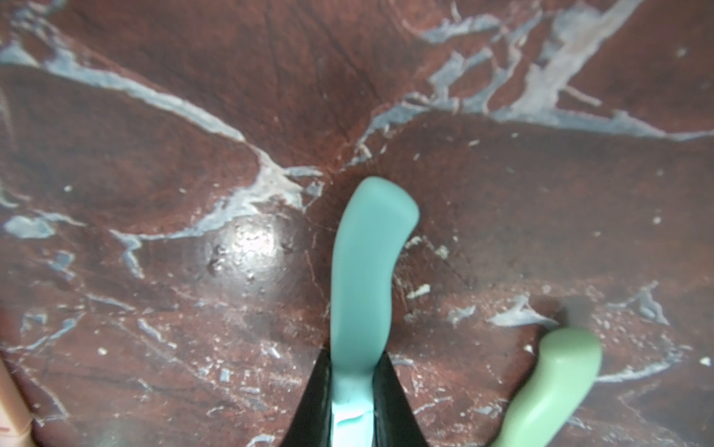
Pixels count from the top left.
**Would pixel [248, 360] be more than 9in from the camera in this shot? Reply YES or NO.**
NO

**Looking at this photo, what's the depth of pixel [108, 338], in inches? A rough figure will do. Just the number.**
4

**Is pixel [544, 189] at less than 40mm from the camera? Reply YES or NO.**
NO

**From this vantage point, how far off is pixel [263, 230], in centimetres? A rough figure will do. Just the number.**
7

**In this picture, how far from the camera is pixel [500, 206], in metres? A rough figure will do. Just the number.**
0.07

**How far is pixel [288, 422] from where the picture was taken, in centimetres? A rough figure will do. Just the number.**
11

